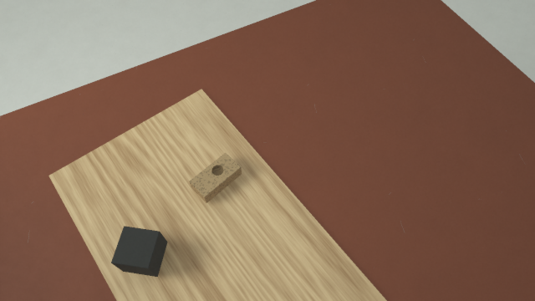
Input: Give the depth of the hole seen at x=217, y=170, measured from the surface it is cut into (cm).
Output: 1 centimetre
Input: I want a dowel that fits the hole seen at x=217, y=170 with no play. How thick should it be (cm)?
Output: 2 centimetres
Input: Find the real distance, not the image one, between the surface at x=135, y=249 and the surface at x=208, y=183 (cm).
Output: 13 centimetres
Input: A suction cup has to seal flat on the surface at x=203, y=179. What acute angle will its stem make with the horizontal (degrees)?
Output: 90 degrees
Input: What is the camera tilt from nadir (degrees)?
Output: 30 degrees
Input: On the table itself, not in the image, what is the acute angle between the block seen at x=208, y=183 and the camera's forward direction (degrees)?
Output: 46 degrees
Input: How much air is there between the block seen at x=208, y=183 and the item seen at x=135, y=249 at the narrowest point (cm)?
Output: 8 centimetres
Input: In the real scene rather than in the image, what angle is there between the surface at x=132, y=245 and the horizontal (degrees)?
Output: 0 degrees
